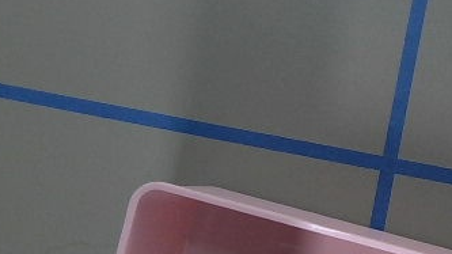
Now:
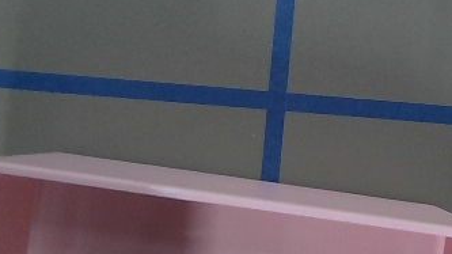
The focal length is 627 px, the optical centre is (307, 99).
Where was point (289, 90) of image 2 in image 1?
[400, 157]
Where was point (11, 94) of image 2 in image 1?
[183, 137]
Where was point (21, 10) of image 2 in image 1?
[198, 73]
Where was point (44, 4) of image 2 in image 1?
[216, 71]
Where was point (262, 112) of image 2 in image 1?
[376, 172]
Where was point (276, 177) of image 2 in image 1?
[382, 226]
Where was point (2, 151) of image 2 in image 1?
[171, 180]
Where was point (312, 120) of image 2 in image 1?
[416, 183]
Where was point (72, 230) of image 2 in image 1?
[217, 249]
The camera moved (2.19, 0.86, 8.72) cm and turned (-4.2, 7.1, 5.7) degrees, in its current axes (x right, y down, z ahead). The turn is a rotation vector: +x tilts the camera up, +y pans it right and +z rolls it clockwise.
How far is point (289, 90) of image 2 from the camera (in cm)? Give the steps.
In image 1: (400, 157)
Lens distortion: small
Corrected for the turn = (400, 157) rotated by (4.2, -7.1, -5.7) degrees = (324, 105)
Parallax in x = 324 - 289 = 35 px
Pixels from centre = 324 - 307 = 17 px
Depth = (focal length × move right - pixels from centre × move ahead) / parallax = (627 × 2.19 - 17 × 8.72) / 35 = (1373.13 - 148.24) / 35 = 1224.89 / 35 = 35.0 cm
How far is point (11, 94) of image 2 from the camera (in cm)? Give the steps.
In image 1: (183, 137)
Lens distortion: small
Corrected for the turn = (183, 137) rotated by (4.2, -7.1, -5.7) degrees = (103, 108)
Parallax in x = 103 - 11 = 92 px
Pixels from centre = 103 - 307 = -204 px
Depth = (focal length × move right - pixels from centre × move ahead) / parallax = (627 × 2.19 - (-204) × 8.72) / 92 = (1373.13 - (-1778.88)) / 92 = 3152.01 / 92 = 34.3 cm
